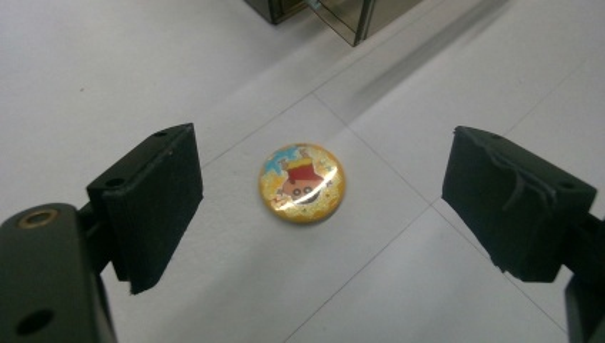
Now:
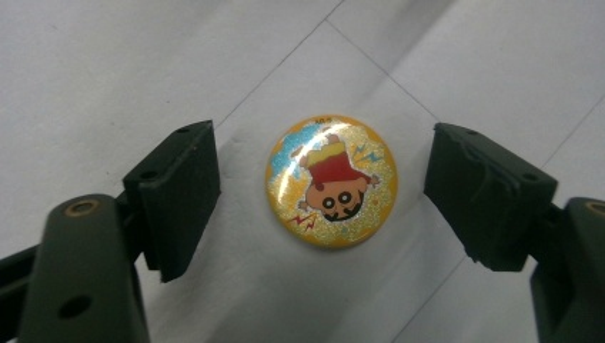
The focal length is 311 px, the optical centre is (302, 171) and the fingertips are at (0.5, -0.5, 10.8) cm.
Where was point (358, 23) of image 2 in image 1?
[332, 96]
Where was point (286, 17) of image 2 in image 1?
[287, 89]
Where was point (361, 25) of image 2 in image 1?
[333, 97]
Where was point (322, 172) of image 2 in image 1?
[296, 173]
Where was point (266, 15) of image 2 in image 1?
[276, 87]
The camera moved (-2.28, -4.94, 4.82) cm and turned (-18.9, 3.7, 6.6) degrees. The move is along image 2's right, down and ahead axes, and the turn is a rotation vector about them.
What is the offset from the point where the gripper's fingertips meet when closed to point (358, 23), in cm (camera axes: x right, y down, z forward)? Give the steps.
Match in image 1: (332, 96)
Lens distortion: small
Without the rotation = (332, 96) rotated by (18.9, -3.7, -6.6) degrees = (298, -28)
Parallax in x = 298 - 358 = -60 px
Pixels from centre = 298 - 302 = -4 px
Depth = (focal length * move right - pixels from centre * move ahead) / parallax = (311 * (-2.28) - (-4) * 4.82) / (-60) = (-709.08 - (-19.28)) / (-60) = -689.8 / (-60) = 11.5 cm
Right of the camera = (x - centre x) * depth / focal length = (358 - 302) * 11.5 / 311 = 2.1 cm
Down from the camera = (y - centre y) * depth / focal length = (23 - 171) * 11.5 / 311 = -5.5 cm
Offset = (right, down, depth) - fingertips = (2.1, -5.5, 11.5) - (0.5, -0.5, 10.8) = (1.6, -5.0, 0.7) cm
Would the fingertips close on that exact spot? no
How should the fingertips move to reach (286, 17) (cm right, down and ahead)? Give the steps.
Match in image 1: (287, 89)
Lens distortion: small
Without the rotation = (287, 89) rotated by (18.9, -3.7, -6.6) degrees = (245, -33)
Parallax in y = -33 - 17 = -50 px
Pixels from centre = -33 - 171 = -204 px
Depth = (focal length * move down - pixels from centre * move ahead) / parallax = (311 * (-4.94) - (-204) * 4.82) / (-50) = (-1536.34 - (-983.28)) / (-50) = -553.06 / (-50) = 11.1 cm
Right of the camera = (x - centre x) * depth / focal length = (286 - 302) * 11.1 / 311 = -0.6 cm
Down from the camera = (y - centre y) * depth / focal length = (17 - 171) * 11.1 / 311 = -5.5 cm
Offset = (right, down, depth) - fingertips = (-0.6, -5.5, 11.1) - (0.5, -0.5, 10.8) = (-1.1, -5.0, 0.3) cm
Would the fingertips close on that exact spot? no
